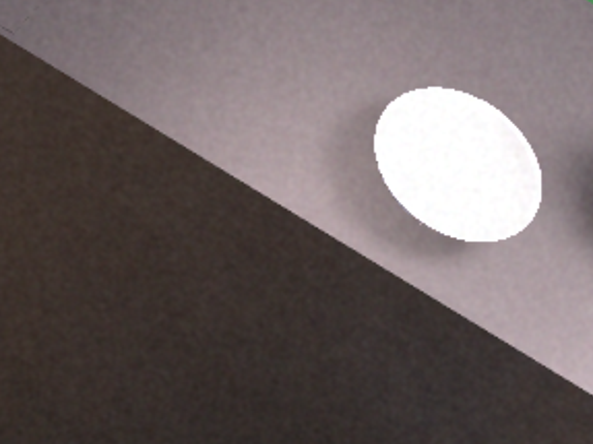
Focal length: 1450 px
**The bowl at column 457, row 166: more than 10 in from the lens or not?**
yes

**quick q: the point at column 428, row 100 under 44 in from the cam?**
yes

**how far away is the point at column 505, row 145 from the camera in this shot**
25.0 in, roughly.

**Quick one: depth of the point at column 513, row 27?**
Estimated at 27.4 in.

